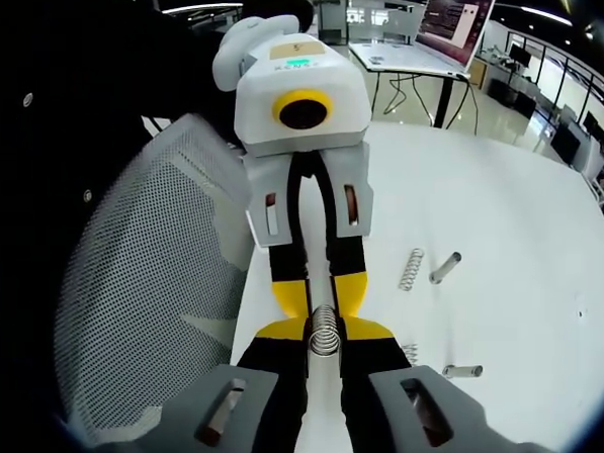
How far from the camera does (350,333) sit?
87 mm

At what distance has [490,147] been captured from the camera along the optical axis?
352mm

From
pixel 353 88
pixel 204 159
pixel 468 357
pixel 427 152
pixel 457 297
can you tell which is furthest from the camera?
pixel 427 152

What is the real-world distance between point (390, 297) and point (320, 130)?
0.190m

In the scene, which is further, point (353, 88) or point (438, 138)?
point (438, 138)

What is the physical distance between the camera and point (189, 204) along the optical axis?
0.737 feet

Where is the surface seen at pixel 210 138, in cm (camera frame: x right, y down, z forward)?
(-12.1, -11.5, 24.6)

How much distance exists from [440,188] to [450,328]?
0.222 meters

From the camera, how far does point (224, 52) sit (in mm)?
78

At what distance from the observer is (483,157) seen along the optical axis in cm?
33.2

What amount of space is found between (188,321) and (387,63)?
573 millimetres

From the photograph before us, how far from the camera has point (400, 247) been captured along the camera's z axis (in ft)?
0.812

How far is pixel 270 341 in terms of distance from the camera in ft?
0.265

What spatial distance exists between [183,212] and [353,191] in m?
0.187

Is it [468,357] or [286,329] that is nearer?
[286,329]

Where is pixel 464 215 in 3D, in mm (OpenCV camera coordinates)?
(246, -16, 257)

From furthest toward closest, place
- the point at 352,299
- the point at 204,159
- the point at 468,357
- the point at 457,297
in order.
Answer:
the point at 204,159, the point at 457,297, the point at 468,357, the point at 352,299

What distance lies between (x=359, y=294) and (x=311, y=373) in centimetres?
12.3

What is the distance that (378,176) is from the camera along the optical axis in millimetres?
325

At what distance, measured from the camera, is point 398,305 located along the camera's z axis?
0.206m

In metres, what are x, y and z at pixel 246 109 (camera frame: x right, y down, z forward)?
(-0.026, -0.053, 0.086)

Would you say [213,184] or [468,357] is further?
[213,184]

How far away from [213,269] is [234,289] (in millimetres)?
43
